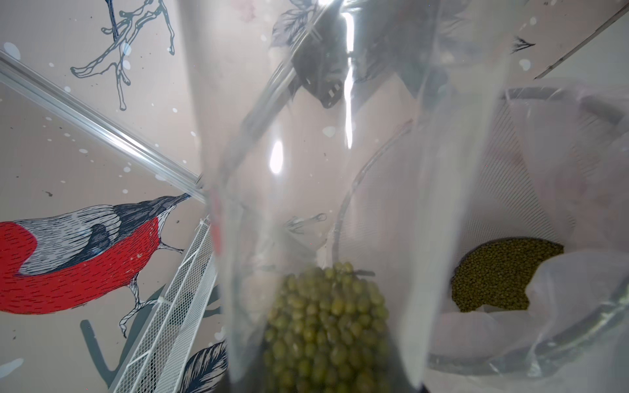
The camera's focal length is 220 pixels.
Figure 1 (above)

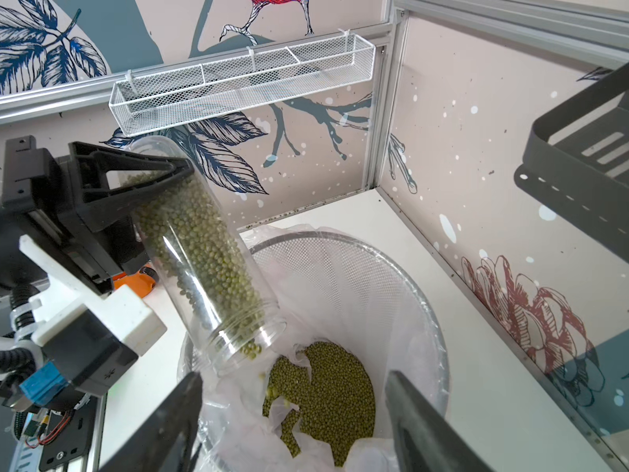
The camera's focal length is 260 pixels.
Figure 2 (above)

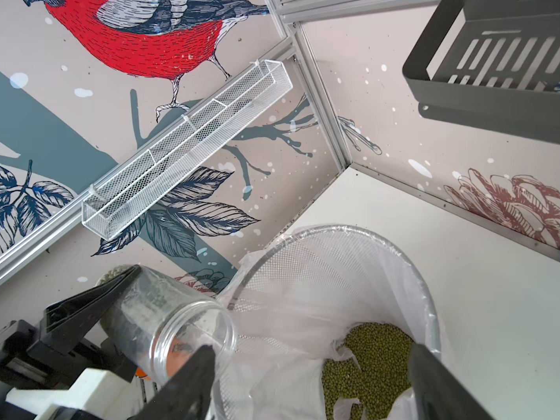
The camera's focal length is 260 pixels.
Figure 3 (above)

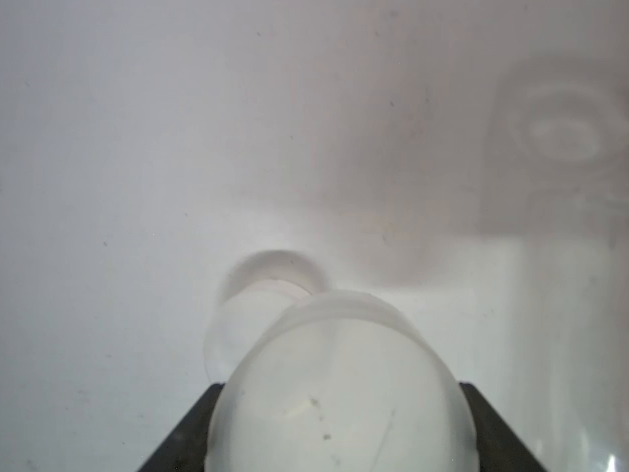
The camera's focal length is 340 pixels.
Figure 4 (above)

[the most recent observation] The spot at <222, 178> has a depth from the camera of 16 cm.
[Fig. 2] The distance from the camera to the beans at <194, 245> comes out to 17 cm.
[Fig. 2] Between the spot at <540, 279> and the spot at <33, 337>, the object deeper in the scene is the spot at <540, 279>.
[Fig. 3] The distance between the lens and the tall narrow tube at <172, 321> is 22 cm.
